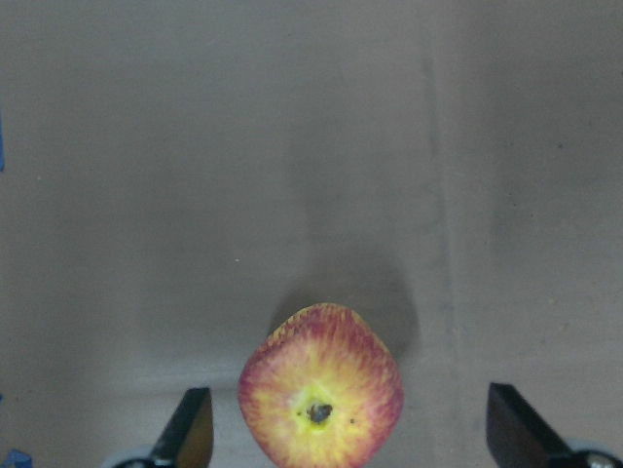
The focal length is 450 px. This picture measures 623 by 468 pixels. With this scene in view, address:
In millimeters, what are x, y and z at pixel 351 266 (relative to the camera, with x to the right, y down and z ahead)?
(17, 18, 228)

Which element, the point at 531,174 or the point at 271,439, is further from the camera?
the point at 531,174

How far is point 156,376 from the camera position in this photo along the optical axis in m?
0.234

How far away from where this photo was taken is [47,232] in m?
0.236

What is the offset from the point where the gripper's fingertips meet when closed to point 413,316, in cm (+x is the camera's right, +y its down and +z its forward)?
(3.7, -1.7, 6.7)

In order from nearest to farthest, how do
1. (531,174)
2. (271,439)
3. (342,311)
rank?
1. (271,439)
2. (342,311)
3. (531,174)

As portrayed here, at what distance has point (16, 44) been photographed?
0.773 ft

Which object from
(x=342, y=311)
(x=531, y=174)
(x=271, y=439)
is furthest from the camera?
(x=531, y=174)

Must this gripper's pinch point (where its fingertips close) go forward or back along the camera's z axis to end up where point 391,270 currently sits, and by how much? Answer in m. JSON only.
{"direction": "forward", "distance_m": 0.068}

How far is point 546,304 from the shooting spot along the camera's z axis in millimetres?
224

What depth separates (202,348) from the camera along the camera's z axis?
0.233 metres

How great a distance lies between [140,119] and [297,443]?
0.173 meters

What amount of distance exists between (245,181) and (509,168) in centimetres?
13.3

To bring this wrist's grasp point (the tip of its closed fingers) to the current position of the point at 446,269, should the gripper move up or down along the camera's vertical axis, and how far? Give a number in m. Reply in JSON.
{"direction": "up", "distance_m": 0.041}

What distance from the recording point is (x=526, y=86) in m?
0.224

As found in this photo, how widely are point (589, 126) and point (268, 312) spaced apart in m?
0.186

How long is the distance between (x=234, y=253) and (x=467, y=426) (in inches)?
5.78

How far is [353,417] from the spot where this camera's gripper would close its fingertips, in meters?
0.014

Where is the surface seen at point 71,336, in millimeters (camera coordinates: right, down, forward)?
(-129, 56, 236)

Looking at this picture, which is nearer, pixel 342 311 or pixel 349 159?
pixel 342 311

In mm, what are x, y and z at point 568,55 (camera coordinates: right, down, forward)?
(125, -88, 223)

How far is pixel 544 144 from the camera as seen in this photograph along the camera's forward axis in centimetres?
22.4

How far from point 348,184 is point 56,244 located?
155 millimetres

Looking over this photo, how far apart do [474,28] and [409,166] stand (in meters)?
0.076

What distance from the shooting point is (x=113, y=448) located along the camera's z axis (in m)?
0.235

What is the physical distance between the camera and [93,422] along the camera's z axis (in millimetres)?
236
